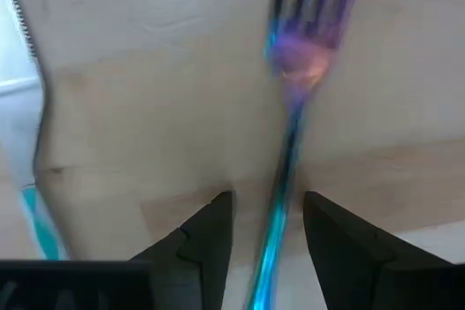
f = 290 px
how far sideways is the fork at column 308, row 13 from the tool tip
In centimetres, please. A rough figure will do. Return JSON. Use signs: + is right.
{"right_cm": 1}
